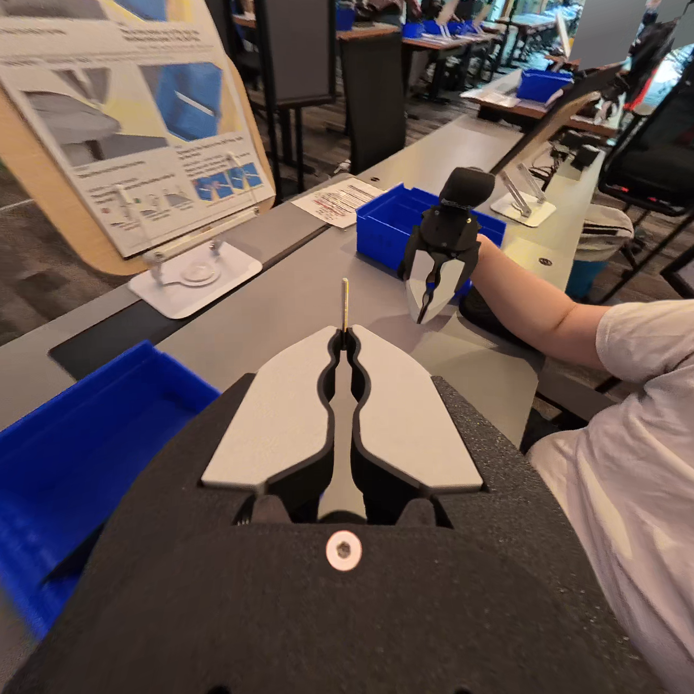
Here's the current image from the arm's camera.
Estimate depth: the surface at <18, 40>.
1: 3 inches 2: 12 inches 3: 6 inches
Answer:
2
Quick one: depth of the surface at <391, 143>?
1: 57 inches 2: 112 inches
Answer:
1
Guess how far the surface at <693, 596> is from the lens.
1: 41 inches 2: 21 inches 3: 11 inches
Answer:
3
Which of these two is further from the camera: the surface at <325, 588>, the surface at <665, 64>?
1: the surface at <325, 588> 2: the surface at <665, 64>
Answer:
2
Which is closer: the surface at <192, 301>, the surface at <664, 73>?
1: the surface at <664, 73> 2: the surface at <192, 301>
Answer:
2
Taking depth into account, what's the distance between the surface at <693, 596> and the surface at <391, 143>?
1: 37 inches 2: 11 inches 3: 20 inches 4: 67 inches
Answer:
4
